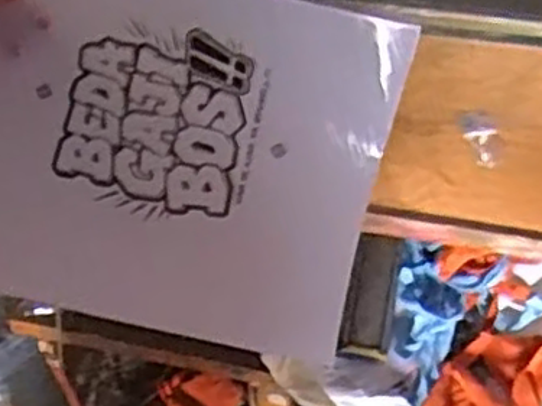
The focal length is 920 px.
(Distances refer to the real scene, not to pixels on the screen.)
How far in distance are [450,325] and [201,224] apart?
64.0 centimetres

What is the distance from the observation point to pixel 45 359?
1242 millimetres

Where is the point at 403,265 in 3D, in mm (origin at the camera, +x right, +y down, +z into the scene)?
(149, 70, 1049)

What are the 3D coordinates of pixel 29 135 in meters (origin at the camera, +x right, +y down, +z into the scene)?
(-0.110, -0.031, 0.415)

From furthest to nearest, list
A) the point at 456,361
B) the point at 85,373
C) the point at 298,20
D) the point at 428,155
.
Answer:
the point at 85,373, the point at 456,361, the point at 428,155, the point at 298,20

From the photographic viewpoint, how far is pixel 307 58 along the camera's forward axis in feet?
1.35

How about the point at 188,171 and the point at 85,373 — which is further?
the point at 85,373

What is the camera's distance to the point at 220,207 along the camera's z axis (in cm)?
43.1

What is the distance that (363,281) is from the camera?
1.07 meters

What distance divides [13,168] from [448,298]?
696mm

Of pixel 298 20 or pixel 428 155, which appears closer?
pixel 298 20

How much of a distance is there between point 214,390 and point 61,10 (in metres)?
1.01

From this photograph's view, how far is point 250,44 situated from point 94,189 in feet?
0.32

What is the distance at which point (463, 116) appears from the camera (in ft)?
2.13

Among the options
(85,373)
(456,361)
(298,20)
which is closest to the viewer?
(298,20)

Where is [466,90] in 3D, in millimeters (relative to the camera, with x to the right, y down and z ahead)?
(130, -76, 627)

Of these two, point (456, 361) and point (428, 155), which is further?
point (456, 361)

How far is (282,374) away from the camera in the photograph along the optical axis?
1013mm

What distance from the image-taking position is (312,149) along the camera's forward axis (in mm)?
425

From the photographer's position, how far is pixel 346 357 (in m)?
1.03

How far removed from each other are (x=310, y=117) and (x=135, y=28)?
89 mm

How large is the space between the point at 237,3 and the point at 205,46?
0.083 ft

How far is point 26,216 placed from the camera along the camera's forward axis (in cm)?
41.1
